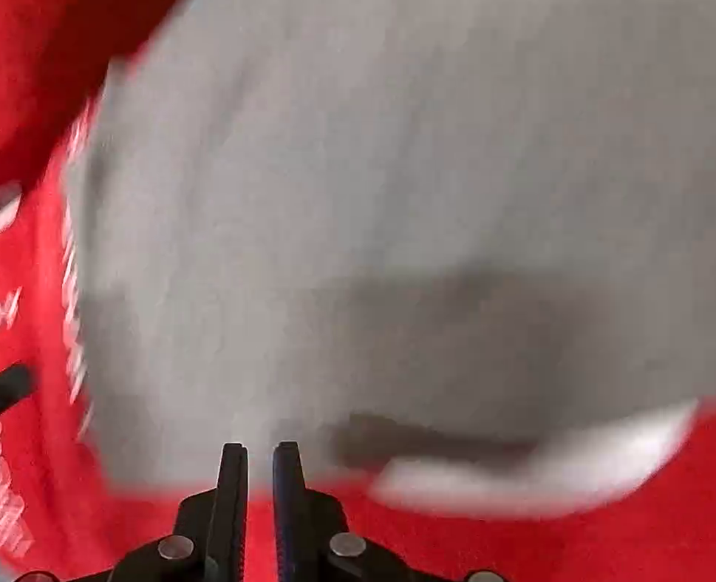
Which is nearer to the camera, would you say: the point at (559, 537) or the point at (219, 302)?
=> point at (559, 537)
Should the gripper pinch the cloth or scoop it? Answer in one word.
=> Pinch
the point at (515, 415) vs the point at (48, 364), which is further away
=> point at (48, 364)
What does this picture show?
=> A close, blurry view of a large grey cloth over a red surface with white markings, with a black two-fingered gripper at the bottom edge.
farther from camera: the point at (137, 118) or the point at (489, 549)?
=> point at (137, 118)
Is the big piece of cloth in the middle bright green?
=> No, it's grey.
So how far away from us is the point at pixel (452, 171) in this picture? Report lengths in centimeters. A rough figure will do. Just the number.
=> 15
